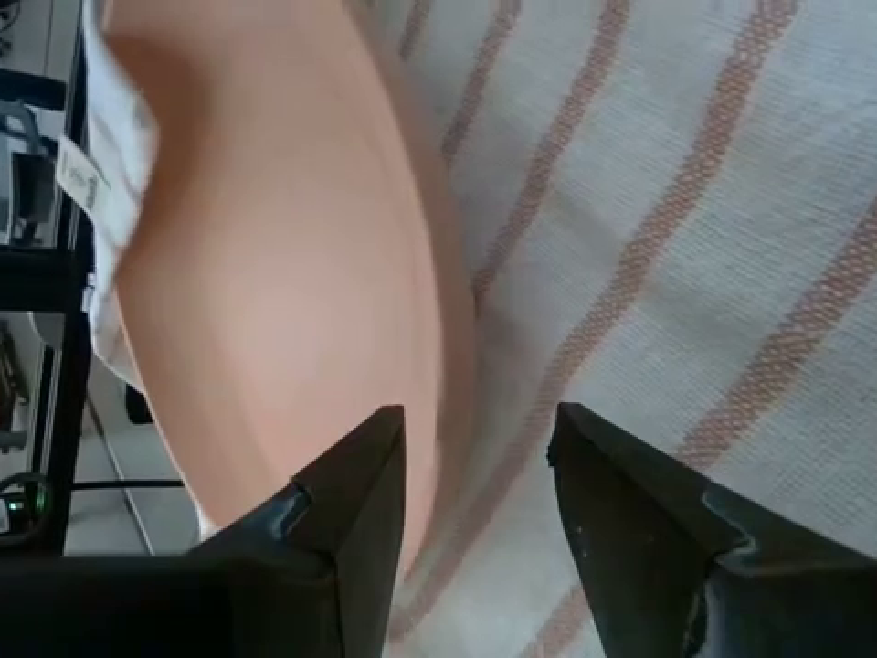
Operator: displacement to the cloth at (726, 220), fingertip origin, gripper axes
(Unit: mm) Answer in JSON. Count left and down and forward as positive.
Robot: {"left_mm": -43, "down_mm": -36, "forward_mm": 12}
